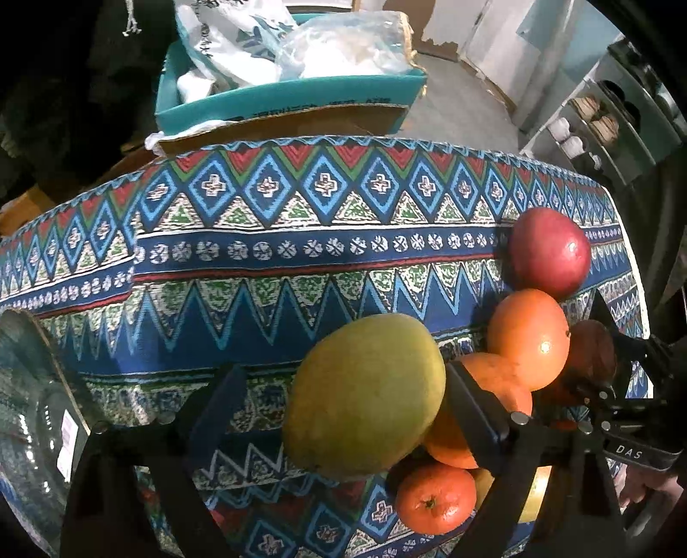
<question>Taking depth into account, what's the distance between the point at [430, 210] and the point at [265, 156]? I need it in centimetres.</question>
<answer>12 centimetres.</answer>
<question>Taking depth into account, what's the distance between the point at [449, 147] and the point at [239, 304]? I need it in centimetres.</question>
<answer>19 centimetres.</answer>
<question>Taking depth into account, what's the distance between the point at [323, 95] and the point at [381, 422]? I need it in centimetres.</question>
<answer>32 centimetres.</answer>
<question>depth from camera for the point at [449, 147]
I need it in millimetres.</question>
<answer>176 millimetres.</answer>
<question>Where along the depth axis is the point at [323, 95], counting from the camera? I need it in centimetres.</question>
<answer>25 centimetres.</answer>
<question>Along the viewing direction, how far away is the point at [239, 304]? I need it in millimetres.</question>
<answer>125 millimetres.</answer>
